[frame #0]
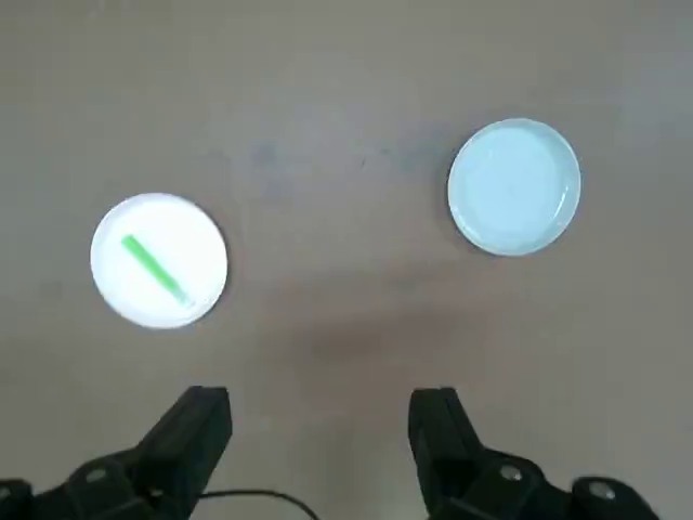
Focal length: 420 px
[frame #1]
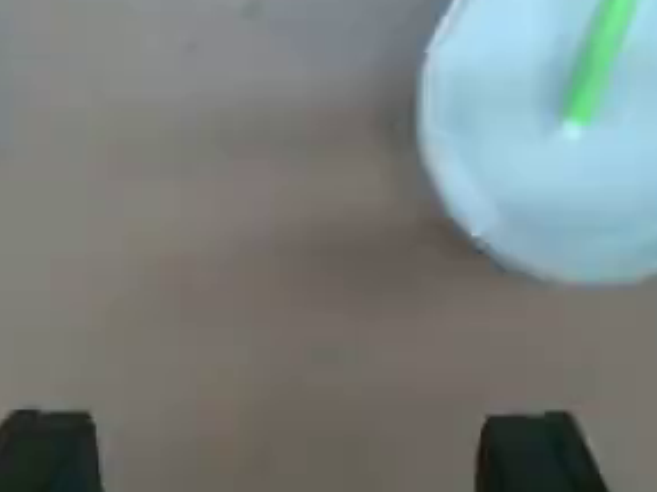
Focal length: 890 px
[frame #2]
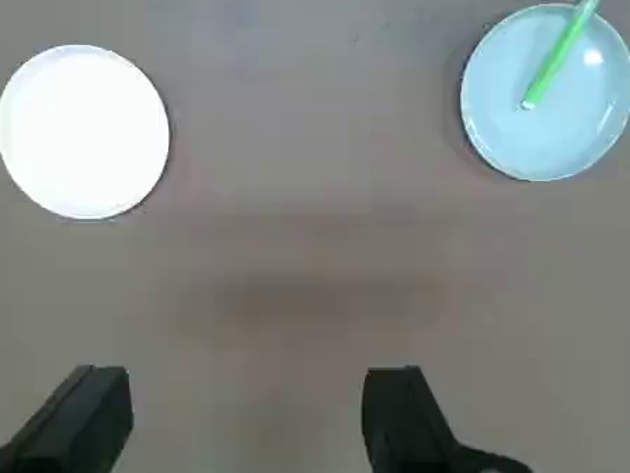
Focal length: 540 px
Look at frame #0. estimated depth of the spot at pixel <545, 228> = 59.0 cm
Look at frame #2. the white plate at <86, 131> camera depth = 56.7 cm
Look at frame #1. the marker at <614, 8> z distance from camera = 42.4 cm
